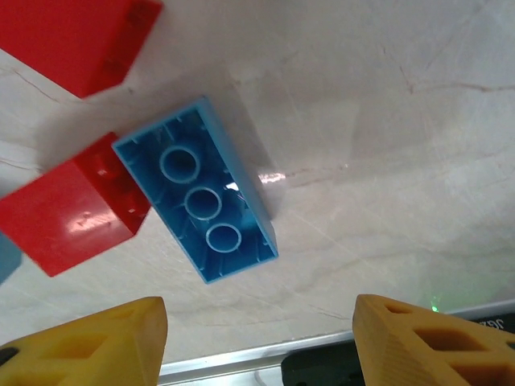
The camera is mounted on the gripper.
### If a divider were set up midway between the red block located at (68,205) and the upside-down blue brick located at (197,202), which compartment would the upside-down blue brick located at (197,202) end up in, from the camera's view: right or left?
right

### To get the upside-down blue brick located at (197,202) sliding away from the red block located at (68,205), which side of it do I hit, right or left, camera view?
left

